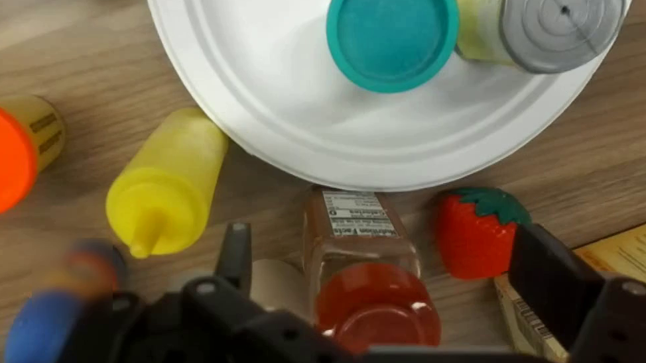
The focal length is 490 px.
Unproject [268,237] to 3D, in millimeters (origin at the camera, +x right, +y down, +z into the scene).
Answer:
(-31, 31, 270)

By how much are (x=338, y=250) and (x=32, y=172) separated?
12.9cm

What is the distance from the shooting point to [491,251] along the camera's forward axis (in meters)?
0.239

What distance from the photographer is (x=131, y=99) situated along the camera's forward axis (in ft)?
0.780

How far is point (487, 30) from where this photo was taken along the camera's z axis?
0.635 ft

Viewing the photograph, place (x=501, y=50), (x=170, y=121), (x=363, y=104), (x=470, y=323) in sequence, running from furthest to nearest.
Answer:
(x=470, y=323)
(x=363, y=104)
(x=170, y=121)
(x=501, y=50)

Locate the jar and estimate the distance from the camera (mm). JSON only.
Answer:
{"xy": [371, 282], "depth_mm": 169}

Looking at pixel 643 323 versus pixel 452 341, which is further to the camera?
pixel 452 341

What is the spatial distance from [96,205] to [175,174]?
0.385ft

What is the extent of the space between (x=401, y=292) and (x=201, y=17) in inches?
5.76

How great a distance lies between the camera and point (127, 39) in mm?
228

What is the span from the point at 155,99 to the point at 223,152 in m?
0.047

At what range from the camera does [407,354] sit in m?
0.098

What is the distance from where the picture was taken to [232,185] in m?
0.258

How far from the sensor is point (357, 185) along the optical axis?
0.243m

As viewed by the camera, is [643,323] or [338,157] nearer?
[643,323]

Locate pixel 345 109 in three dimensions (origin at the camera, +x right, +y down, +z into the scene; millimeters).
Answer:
(11, -36, 245)

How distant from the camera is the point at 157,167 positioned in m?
0.162
